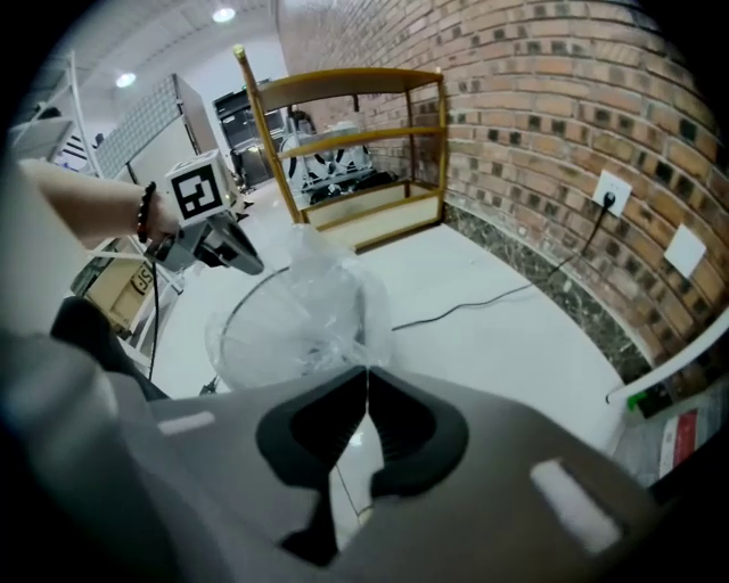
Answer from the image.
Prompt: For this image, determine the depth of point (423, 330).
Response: About 45.9 centimetres.

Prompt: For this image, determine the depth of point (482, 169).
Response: About 50.6 centimetres.

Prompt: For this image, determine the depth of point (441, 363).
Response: About 38.9 centimetres.

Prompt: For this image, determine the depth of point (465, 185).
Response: About 61.8 centimetres.

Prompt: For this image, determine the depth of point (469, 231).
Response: About 69.1 centimetres.

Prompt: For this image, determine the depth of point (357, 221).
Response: About 63.8 centimetres.

